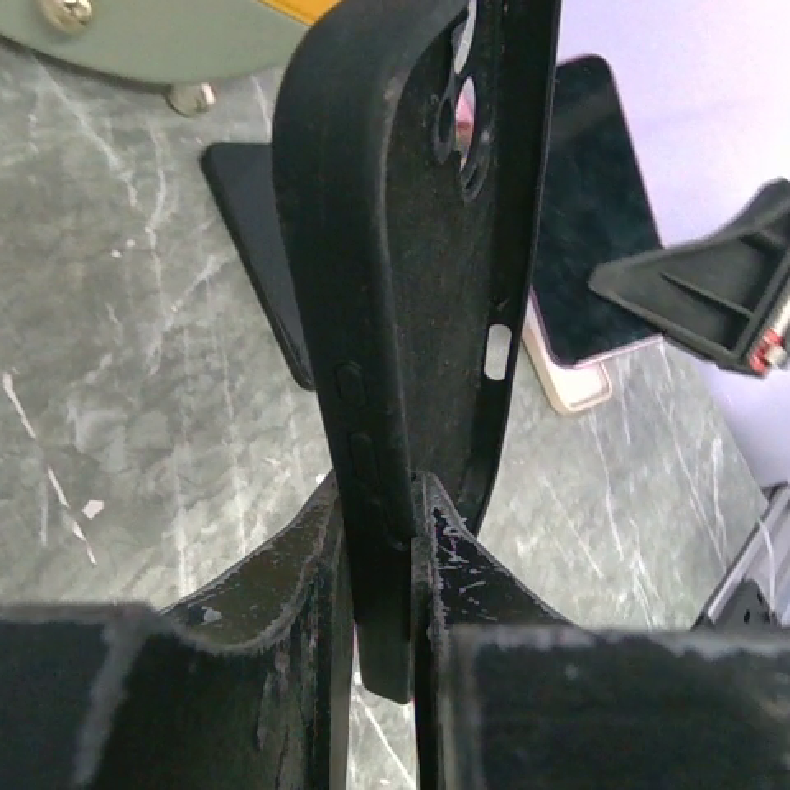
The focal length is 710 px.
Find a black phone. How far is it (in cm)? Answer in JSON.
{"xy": [598, 229], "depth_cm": 35.7}
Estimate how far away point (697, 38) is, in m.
0.678
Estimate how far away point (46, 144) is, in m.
0.327
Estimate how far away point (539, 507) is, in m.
0.464
